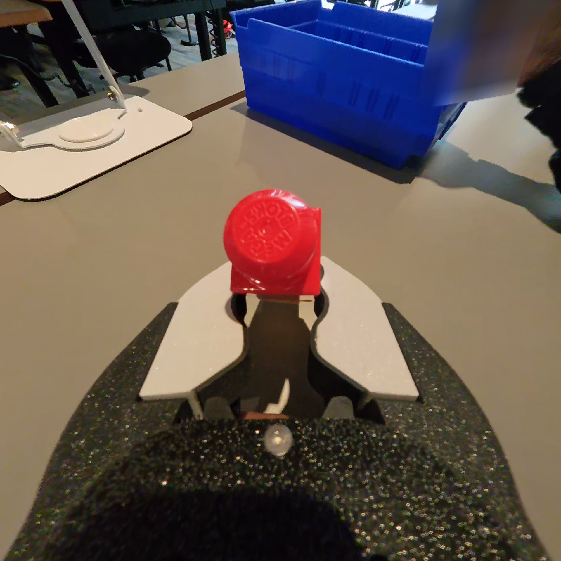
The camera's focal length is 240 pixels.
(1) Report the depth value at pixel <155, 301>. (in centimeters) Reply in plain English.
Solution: Pixel <155, 301> has a depth from the camera of 18.6 centimeters.
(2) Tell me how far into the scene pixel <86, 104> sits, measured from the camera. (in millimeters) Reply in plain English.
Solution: The distance from the camera to pixel <86, 104> is 349 millimeters.
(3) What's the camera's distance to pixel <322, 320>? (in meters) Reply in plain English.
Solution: In camera coordinates, pixel <322, 320> has a depth of 0.087 meters.
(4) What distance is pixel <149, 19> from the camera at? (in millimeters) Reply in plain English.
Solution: Along the camera's viewing axis, pixel <149, 19> is 1265 millimeters out.
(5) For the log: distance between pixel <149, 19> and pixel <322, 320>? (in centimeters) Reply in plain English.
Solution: Going straight from pixel <149, 19> to pixel <322, 320> covers 197.9 centimeters.
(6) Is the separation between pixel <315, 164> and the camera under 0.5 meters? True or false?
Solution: true
